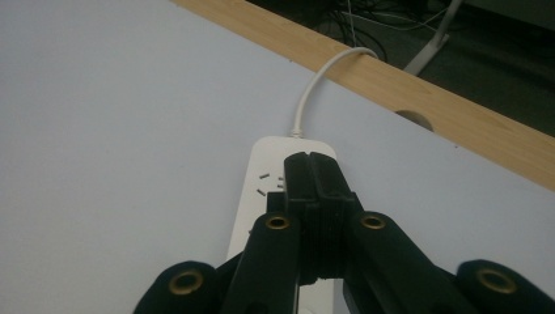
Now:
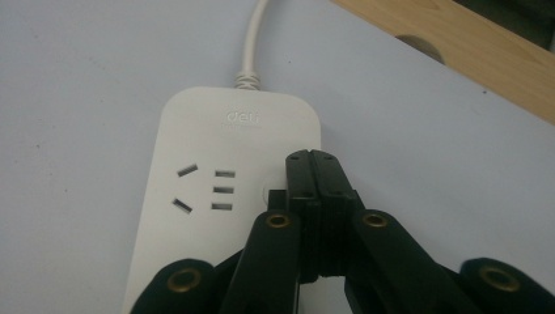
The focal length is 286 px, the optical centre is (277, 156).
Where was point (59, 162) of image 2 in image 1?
[192, 174]
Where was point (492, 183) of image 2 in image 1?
[459, 205]
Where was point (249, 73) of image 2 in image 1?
[297, 130]
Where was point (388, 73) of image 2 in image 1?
[387, 134]
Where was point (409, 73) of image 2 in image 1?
[402, 134]
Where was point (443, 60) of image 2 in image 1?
[431, 127]
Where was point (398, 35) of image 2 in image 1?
[398, 111]
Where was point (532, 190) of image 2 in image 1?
[490, 212]
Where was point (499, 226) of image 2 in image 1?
[462, 233]
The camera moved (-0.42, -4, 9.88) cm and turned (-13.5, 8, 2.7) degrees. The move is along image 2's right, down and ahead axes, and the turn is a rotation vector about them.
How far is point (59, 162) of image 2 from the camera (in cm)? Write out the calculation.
Same point in image 1: (192, 174)
Lens distortion: small
Without the rotation = (192, 174) rotated by (13.5, -8, -2.7) degrees = (144, 110)
Disparity in x = 144 − 59 = 85 px
Pixels from centre = 144 − 277 = -133 px
Depth = (focal length × move right − pixels from centre × move ahead) / disparity = (286 × (-0.42) − (-133) × 9.88) / 85 = (-120.12 − (-1314.04)) / 85 = 1193.92 / 85 = 14.0 cm
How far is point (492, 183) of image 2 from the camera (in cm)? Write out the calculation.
Same point in image 1: (459, 205)
Lens distortion: small
Without the rotation = (459, 205) rotated by (13.5, -8, -2.7) degrees = (406, 129)
Disparity in x = 406 − 492 = -86 px
Pixels from centre = 406 − 277 = 129 px
Depth = (focal length × move right − pixels from centre × move ahead) / disparity = (286 × (-0.42) − 129 × 9.88) / (-86) = (-120.12 − 1274.52) / (-86) = -1394.64 / (-86) = 16.2 cm
